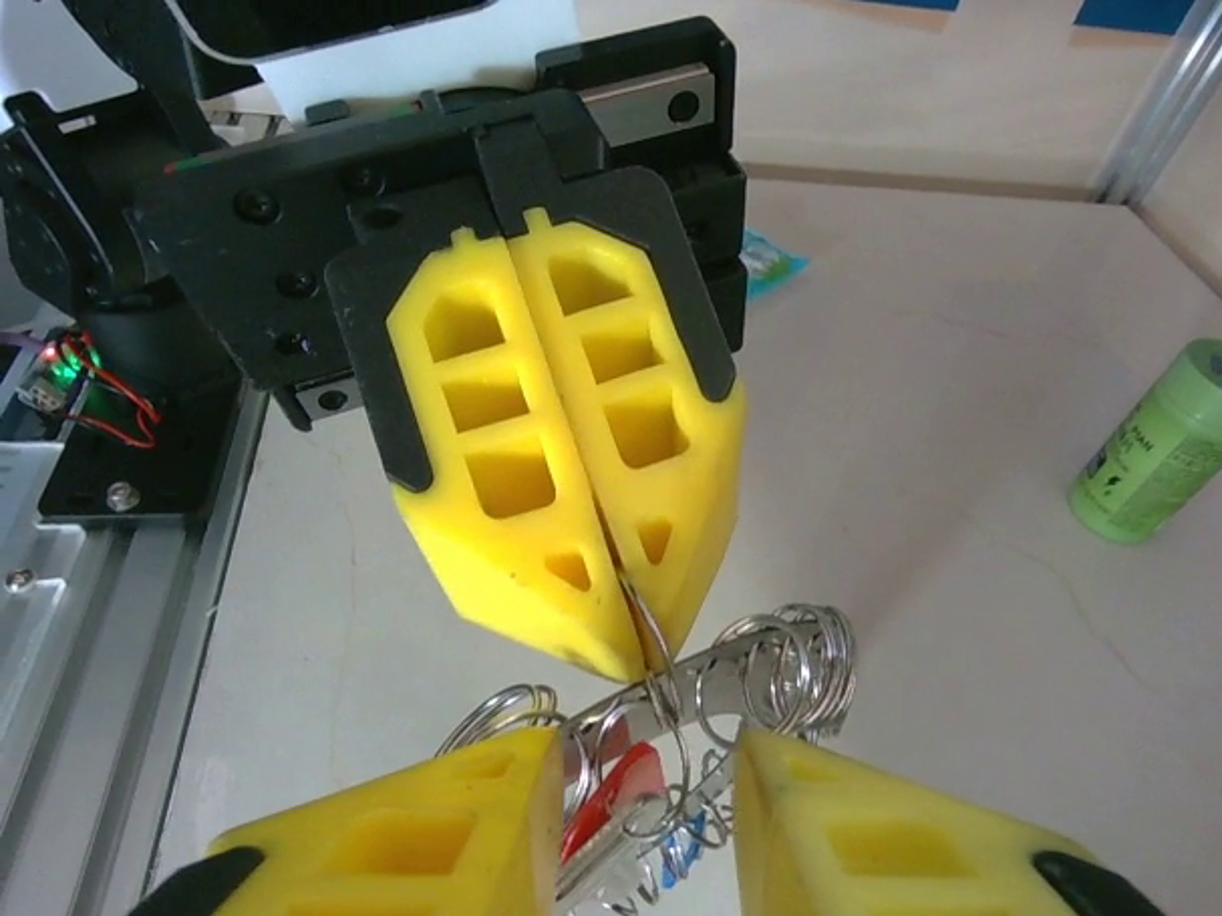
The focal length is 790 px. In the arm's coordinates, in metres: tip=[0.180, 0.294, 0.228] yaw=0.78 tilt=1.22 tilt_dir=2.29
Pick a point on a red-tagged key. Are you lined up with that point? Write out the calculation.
Red-tagged key: pixel (615, 792)
Spot straight below the gripper: (638, 798)
Gap right in the image ≈ -0.003 m
Gap up in the image ≈ 0.001 m
Image right, in the arm's axes = (cos(yaw), sin(yaw)) = (cos(0.78), sin(0.78)) = (0.711, 0.703)
Image up, in the arm's axes = (-sin(yaw), cos(yaw)) = (-0.703, 0.711)
Move = gap right × image right + gap up × image up = -0.003 × (0.711, 0.703) + 0.001 × (-0.703, 0.711) = (-0.003, -0.001) m
Target = tip + move = (0.180, 0.294) + (-0.003, -0.001) = (0.177, 0.293) m
Length of the move = √((-0.003)² + (-0.001)²) = 0.003 m
Lined up (within 0.02 m)? 0.003 < 0.02, so yes
